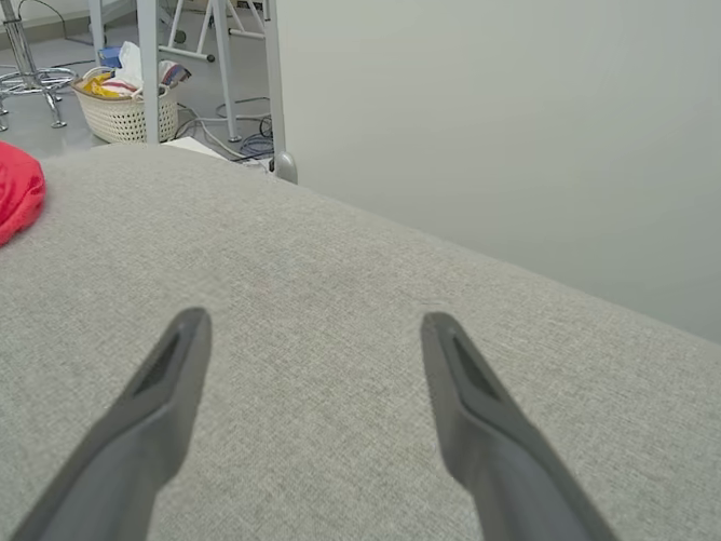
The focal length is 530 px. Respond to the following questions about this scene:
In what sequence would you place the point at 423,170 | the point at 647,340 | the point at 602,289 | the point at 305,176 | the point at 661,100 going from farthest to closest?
the point at 305,176 → the point at 423,170 → the point at 602,289 → the point at 661,100 → the point at 647,340

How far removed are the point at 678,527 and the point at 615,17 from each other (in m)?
0.379

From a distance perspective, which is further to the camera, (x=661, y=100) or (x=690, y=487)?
(x=661, y=100)

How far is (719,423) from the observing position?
9.06 inches

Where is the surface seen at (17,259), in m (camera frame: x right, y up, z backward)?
(-0.220, 0.007, -0.315)

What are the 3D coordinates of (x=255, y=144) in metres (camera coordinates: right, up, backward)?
(-0.289, 0.347, -1.431)

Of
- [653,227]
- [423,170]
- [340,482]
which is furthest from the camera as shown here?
[423,170]

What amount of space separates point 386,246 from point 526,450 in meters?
0.266

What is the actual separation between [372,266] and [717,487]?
18.6 centimetres

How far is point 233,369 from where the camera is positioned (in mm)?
237

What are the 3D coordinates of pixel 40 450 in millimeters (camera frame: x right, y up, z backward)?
(-129, -73, -199)

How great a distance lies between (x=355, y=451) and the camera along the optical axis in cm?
20.4

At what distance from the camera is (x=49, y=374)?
9.18 inches

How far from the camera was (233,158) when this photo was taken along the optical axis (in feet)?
4.481

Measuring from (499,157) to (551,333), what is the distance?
308 mm

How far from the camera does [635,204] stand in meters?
0.479

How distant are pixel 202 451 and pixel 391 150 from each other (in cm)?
49.0

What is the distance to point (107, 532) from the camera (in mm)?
61

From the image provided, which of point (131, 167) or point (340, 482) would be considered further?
point (131, 167)

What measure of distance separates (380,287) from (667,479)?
0.153 meters

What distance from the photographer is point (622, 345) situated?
27.1 cm

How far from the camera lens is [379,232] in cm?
35.7

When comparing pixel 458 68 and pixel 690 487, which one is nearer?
pixel 690 487
